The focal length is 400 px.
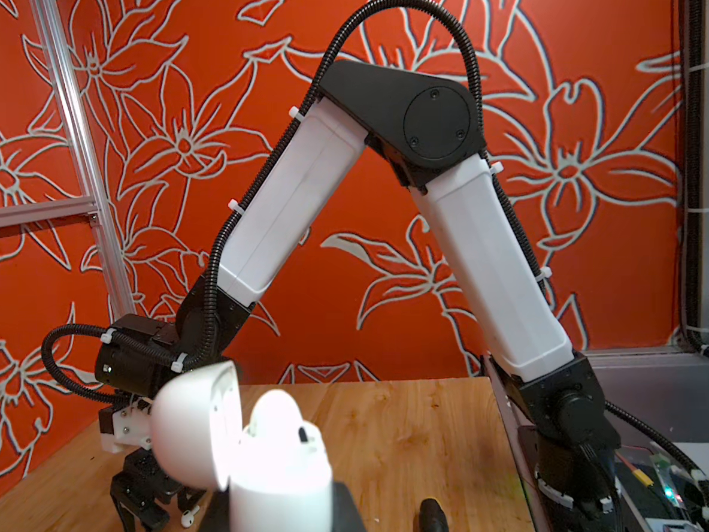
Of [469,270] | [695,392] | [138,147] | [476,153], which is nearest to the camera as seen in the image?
[476,153]

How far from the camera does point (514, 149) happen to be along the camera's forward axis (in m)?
0.690

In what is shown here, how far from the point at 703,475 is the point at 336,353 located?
50.9cm

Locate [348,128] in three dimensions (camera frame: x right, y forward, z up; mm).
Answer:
(-8, 340, 106)

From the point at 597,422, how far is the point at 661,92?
47.9cm

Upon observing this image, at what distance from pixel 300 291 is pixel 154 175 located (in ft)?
1.236

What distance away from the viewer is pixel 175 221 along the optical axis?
0.790m

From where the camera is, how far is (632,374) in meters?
0.655

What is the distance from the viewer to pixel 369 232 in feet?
2.444

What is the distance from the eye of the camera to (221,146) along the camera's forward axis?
74.3cm

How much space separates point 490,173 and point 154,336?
0.331 m

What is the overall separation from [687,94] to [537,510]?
547 mm

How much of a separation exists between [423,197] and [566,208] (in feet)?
1.392

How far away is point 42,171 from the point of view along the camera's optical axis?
67.7 cm

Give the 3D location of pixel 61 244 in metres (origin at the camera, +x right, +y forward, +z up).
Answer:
(-0.579, 0.705, 0.042)

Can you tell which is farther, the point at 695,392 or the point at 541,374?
the point at 695,392

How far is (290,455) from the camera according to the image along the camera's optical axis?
80 mm

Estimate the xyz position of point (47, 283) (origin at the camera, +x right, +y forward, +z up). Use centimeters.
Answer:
(-58.0, 66.6, -2.9)

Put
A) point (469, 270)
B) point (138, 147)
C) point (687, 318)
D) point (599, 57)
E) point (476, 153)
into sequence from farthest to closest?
point (138, 147) > point (687, 318) > point (599, 57) > point (469, 270) > point (476, 153)

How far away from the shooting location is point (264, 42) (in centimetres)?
69.4

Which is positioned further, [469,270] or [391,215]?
[391,215]

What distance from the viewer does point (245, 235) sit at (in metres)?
0.349
